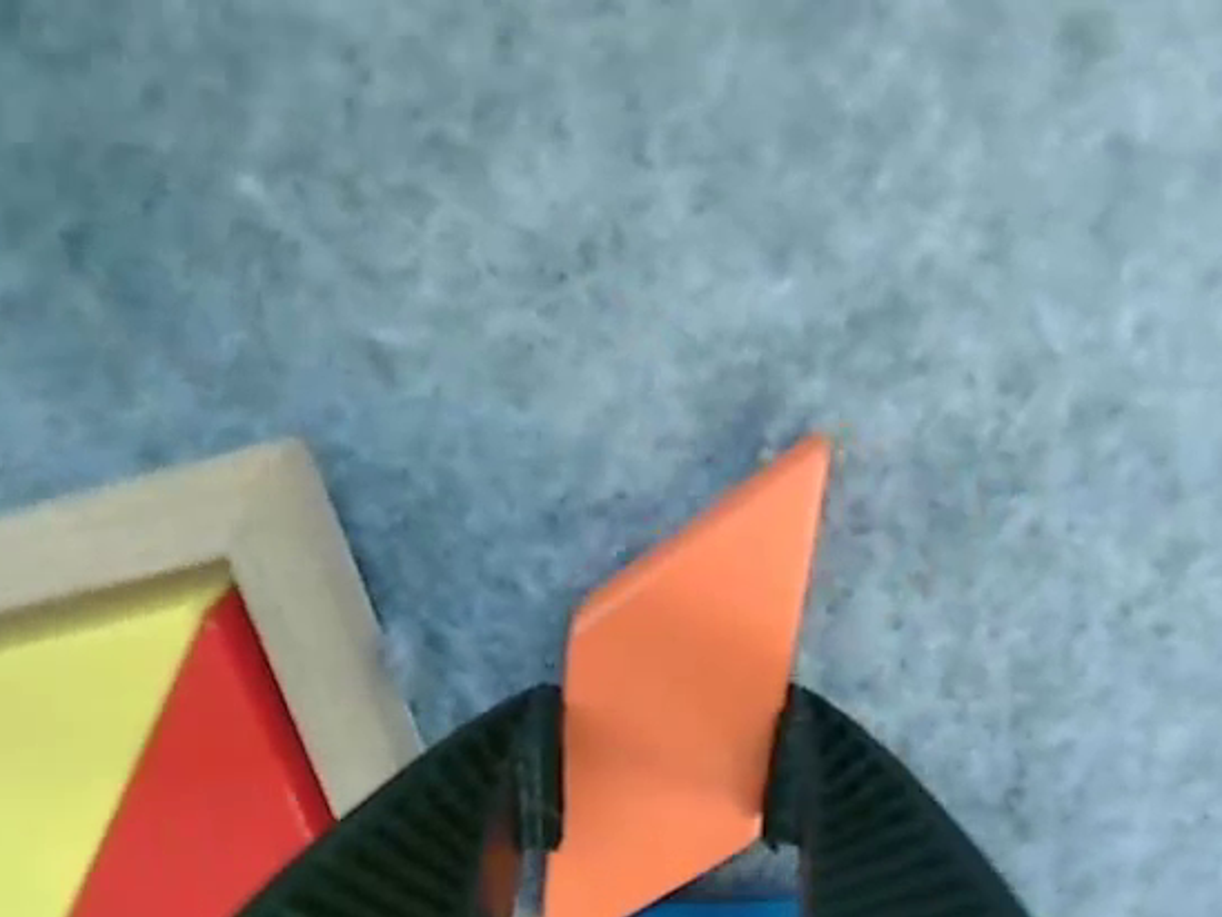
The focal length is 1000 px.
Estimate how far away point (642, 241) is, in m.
0.105
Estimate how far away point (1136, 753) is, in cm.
12.1
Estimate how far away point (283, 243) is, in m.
0.106
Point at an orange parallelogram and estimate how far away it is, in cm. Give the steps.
Position in the image: (691, 671)
Endpoints: (566, 675), (778, 714)
Apparent size = sqrt((778 - 566)^2 + (714 - 675)^2) = 216 px
Actual size: about 2.4 cm
Distance = focal length * actual size / apparent size = 1000 * 2.4 / 216 = 11.1 cm
